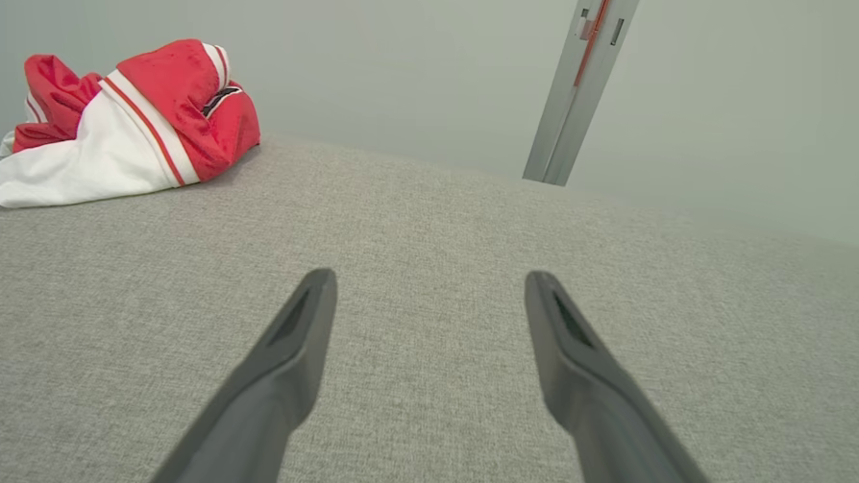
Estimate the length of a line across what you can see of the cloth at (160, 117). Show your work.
Actual span: about 17.2 cm
Opposite edges: (16, 134), (253, 107)
Apparent span = sqrt((253 - 16)^2 + (134 - 107)^2) = 239 px
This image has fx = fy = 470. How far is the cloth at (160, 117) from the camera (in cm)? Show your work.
Distance from the camera = focal length * actual span / apparent span = 470 * 17.2 / 239 = 33.8 cm
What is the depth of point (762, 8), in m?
0.612
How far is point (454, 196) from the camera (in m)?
0.386
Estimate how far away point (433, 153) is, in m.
0.754
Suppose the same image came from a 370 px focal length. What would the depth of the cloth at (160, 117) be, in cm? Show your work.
Distance from the camera = focal length * actual span / apparent span = 370 * 17.2 / 239 = 26.6 cm
